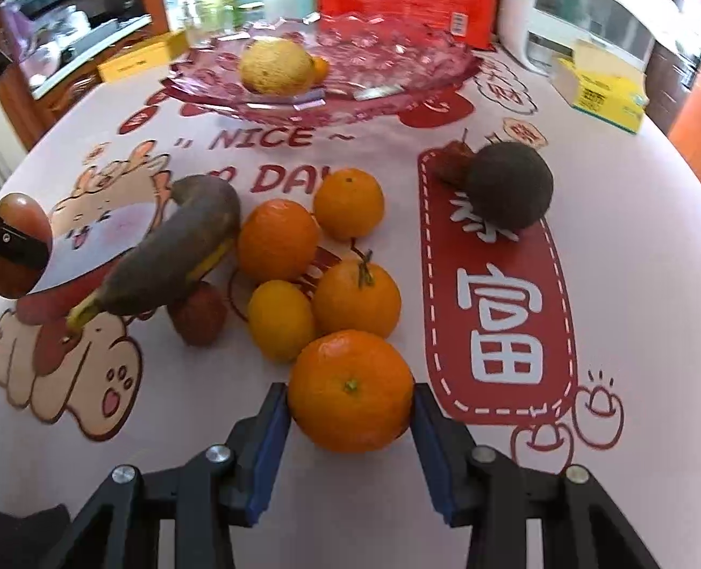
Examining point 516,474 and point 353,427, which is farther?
point 353,427

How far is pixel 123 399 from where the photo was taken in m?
0.140

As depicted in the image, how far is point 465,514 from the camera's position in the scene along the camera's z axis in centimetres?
6.0

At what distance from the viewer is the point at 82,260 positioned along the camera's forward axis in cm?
19.2

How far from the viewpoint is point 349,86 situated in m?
0.308

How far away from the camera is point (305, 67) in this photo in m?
0.238

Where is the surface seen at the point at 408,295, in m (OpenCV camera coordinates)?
(0.031, 0.006, 0.174)

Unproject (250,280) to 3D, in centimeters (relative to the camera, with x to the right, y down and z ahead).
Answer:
(-5.6, -0.3, 17.9)

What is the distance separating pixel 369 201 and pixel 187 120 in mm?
255

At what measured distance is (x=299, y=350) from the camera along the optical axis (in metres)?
0.139

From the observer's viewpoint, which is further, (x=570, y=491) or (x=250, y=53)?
(x=250, y=53)

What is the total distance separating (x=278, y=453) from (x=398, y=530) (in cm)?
7.1

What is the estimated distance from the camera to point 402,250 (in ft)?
0.625

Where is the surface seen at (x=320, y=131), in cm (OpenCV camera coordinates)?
(-2.6, -13.1, 25.9)

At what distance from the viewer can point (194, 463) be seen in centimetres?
6.8

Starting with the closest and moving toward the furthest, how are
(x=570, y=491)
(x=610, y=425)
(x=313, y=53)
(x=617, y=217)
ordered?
(x=570, y=491) < (x=610, y=425) < (x=617, y=217) < (x=313, y=53)

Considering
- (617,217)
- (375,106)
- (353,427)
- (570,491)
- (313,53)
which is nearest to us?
(570,491)

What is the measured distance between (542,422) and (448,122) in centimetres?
26.1

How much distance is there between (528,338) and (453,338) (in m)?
0.045

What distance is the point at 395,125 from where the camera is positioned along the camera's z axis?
265 mm

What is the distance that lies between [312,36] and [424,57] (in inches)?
5.49

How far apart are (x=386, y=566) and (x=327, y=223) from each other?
17.4 centimetres
